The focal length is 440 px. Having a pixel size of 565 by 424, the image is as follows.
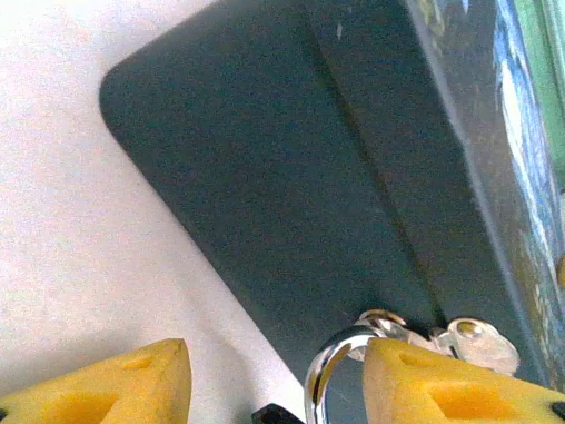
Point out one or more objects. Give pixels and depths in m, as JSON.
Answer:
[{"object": "tin", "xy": [278, 177], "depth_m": 0.088}, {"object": "key", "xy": [481, 344], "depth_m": 0.096}, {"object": "padlock", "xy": [311, 411], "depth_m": 0.101}, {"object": "white worktop", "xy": [22, 155], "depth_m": 0.084}]

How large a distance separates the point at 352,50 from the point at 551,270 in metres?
0.104

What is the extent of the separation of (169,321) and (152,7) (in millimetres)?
84

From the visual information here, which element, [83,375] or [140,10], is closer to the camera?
[83,375]

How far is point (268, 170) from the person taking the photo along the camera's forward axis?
0.287 feet

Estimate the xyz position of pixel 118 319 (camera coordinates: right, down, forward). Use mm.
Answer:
(-37, 24, 97)

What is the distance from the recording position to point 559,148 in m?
0.301

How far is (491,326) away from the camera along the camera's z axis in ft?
0.302

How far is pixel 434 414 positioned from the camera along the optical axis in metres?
0.063

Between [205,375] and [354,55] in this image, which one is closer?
[354,55]

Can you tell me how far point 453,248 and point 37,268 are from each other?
8.0cm

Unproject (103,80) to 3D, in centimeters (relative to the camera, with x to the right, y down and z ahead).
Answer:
(-4.1, -3.0, 9.8)

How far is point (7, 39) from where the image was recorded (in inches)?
3.32

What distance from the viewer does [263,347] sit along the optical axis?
135mm

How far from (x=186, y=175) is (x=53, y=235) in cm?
3.0

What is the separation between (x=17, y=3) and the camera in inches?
3.42

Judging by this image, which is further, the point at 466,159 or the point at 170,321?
the point at 170,321

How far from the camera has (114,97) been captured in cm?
9.4
